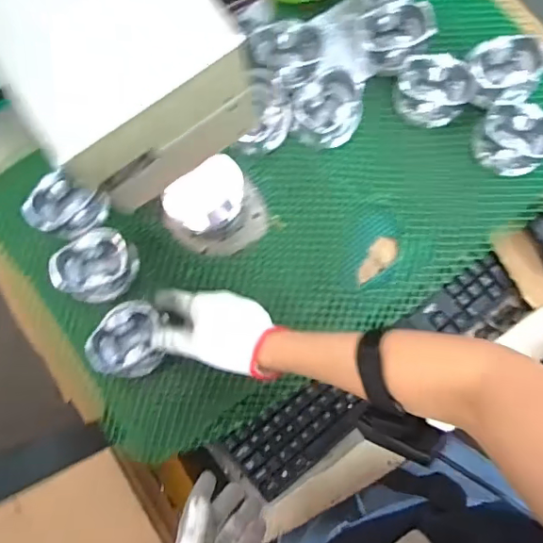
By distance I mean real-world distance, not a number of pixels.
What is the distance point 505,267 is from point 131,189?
47.1 cm

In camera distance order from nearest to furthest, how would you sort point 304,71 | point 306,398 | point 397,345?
point 397,345, point 304,71, point 306,398

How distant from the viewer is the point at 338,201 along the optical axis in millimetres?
613

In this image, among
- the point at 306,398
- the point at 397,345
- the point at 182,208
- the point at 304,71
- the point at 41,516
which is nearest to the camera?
the point at 397,345

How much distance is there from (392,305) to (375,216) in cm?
10.7

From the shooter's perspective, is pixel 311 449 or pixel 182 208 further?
pixel 311 449

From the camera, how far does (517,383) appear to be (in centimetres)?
34.3

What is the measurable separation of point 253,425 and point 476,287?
33.8 centimetres

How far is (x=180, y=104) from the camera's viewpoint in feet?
0.794

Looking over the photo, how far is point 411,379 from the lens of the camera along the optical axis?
39.3 centimetres

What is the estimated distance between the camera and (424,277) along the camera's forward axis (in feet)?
2.041

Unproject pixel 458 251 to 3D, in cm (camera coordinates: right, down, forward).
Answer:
(22.4, -2.4, 62.7)

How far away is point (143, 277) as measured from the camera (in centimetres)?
62.2

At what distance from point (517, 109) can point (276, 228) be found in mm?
299

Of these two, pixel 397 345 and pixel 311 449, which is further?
pixel 311 449

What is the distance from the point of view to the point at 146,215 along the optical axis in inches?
24.84

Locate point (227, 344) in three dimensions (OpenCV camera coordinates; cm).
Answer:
(-4.4, 7.3, 52.4)

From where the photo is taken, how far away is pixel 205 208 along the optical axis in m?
0.550

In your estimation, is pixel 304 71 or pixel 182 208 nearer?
pixel 182 208

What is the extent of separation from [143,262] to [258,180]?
169 mm

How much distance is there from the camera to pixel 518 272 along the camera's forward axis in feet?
2.160

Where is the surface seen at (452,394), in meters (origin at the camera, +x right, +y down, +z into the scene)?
(0.129, 0.088, 0.373)

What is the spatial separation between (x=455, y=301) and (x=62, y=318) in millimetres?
538
